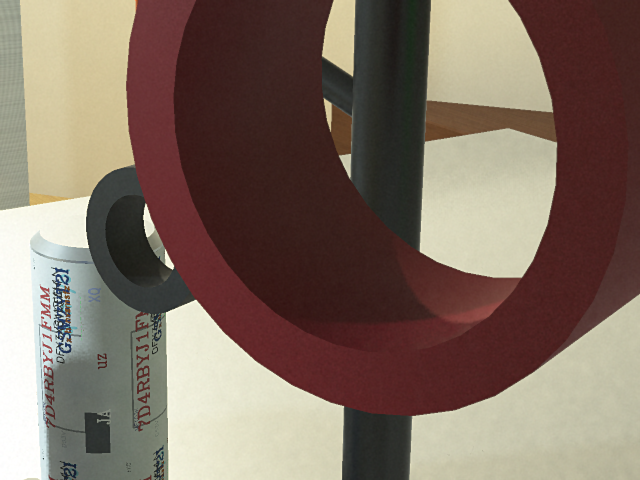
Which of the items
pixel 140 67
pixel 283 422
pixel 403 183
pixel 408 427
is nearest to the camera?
pixel 140 67

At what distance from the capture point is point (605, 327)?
82.1cm

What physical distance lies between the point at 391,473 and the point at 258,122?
0.173 m

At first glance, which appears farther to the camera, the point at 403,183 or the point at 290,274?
the point at 403,183

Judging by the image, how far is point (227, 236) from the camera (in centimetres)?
25.7

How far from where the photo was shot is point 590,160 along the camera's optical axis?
0.677 feet

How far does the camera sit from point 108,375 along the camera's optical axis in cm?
53.7

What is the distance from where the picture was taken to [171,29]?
0.246 metres

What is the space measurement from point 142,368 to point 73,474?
52mm

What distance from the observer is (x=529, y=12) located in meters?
0.206

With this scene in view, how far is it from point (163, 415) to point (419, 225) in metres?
0.207

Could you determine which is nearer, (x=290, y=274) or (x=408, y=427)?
(x=290, y=274)

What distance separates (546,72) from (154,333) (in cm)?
35.9

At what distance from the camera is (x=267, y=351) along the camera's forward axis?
0.828ft

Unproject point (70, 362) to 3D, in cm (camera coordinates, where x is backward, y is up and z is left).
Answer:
(-53.6, -4.8, 9.7)

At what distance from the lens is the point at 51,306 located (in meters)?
0.532

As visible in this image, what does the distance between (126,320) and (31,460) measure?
0.146m

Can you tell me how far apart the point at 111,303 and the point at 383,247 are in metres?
0.265

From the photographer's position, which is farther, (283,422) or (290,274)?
(283,422)

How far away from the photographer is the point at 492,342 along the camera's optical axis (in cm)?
22.4

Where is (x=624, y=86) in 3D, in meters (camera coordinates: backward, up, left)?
(-0.201, 0.022, -0.045)

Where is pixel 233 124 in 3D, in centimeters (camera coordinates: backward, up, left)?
(-26.5, 2.2, 1.7)

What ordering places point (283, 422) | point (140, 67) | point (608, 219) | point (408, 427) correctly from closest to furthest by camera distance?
point (608, 219) → point (140, 67) → point (408, 427) → point (283, 422)
